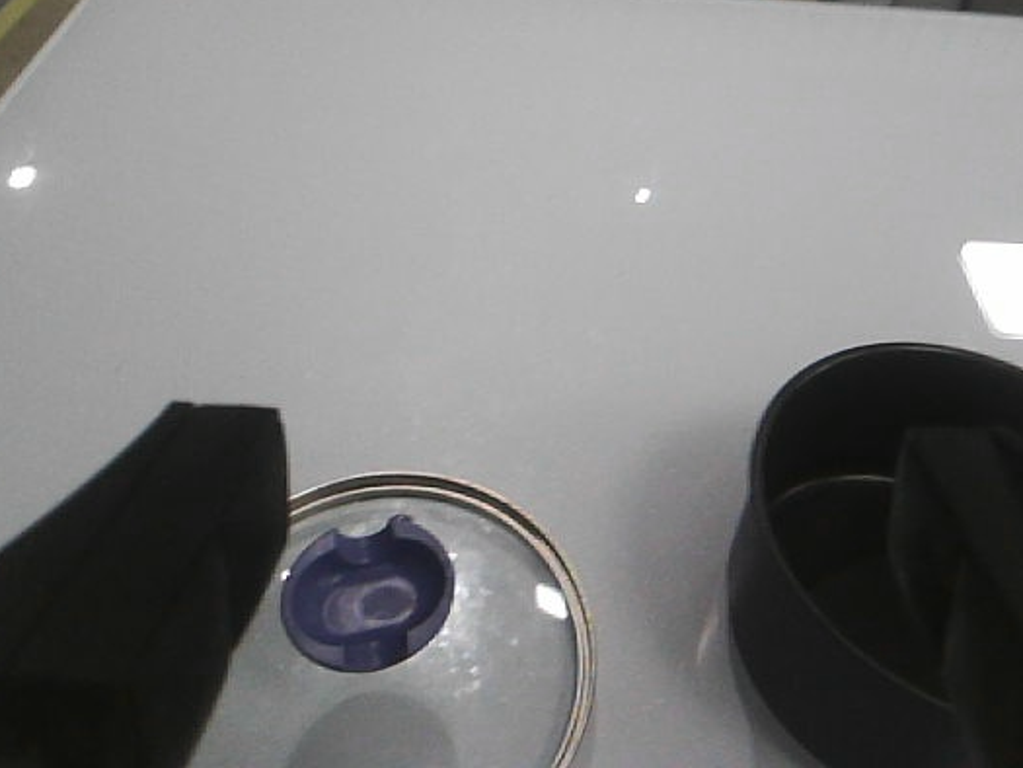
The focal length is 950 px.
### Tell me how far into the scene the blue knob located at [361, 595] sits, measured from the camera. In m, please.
It's 0.352 metres away.

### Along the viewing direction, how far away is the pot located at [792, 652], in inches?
Roughly 13.6 inches.

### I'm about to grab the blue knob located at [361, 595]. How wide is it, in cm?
Looks like 6.0 centimetres.

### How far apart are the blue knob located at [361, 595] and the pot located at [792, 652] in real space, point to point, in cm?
The distance is about 15.7 centimetres.

